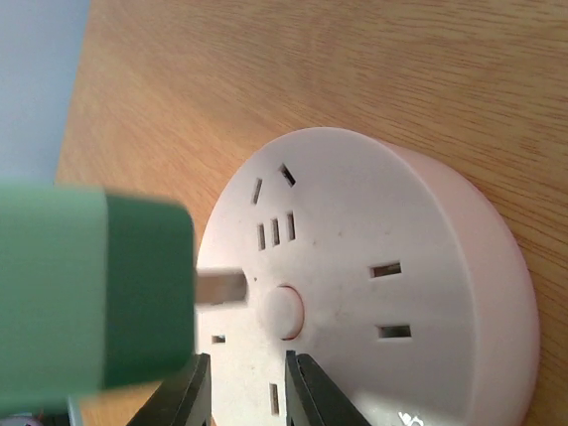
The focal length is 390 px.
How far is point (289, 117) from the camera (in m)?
0.155
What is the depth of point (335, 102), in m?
0.136
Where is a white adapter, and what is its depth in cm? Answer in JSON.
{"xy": [385, 272], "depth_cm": 8.2}
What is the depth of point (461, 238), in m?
0.071
